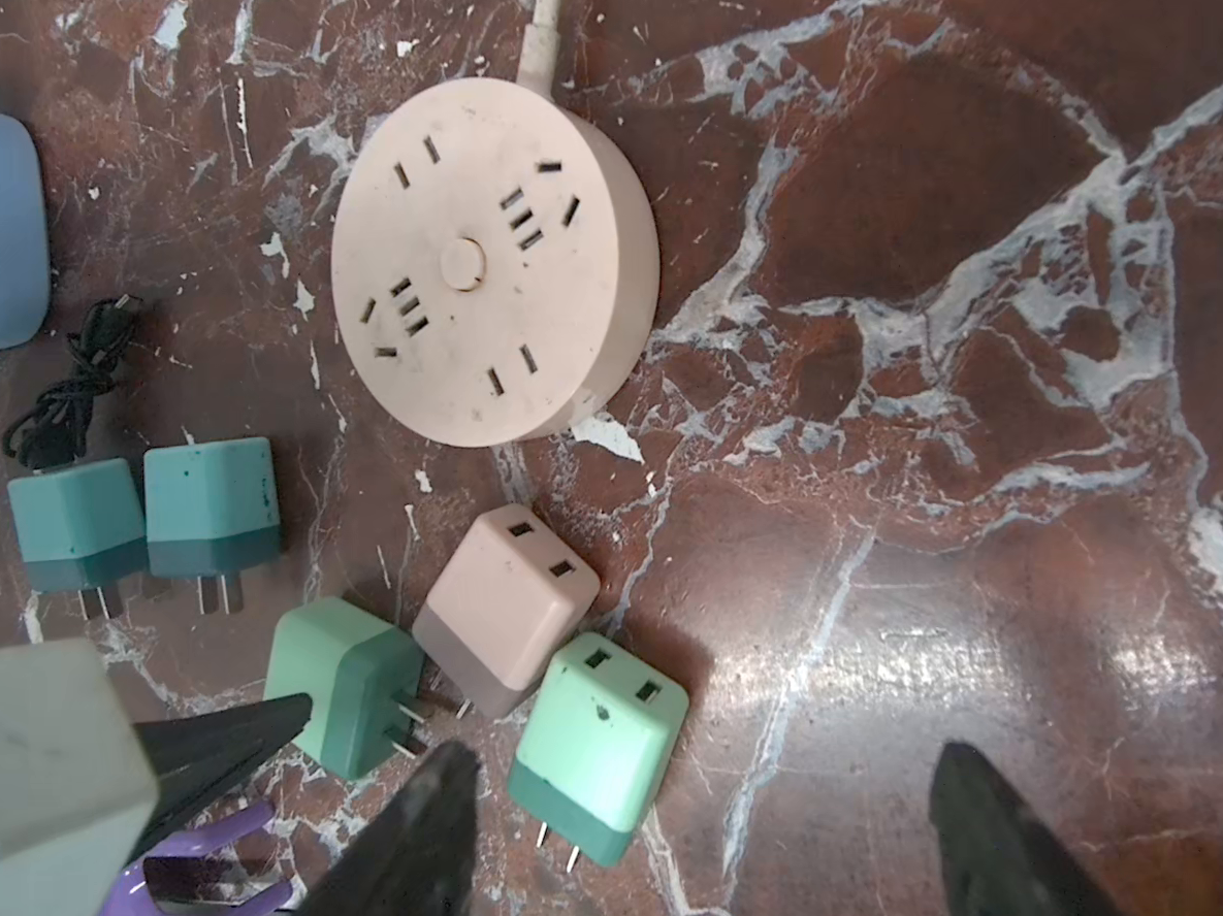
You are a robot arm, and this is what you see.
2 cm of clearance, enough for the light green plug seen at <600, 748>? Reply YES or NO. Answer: NO
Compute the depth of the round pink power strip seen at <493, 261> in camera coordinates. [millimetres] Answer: Somewhere near 201 mm.
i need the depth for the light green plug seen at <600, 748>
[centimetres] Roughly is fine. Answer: That's 20 cm.
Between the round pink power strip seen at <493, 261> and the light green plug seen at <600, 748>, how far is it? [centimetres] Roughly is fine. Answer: ~13 cm
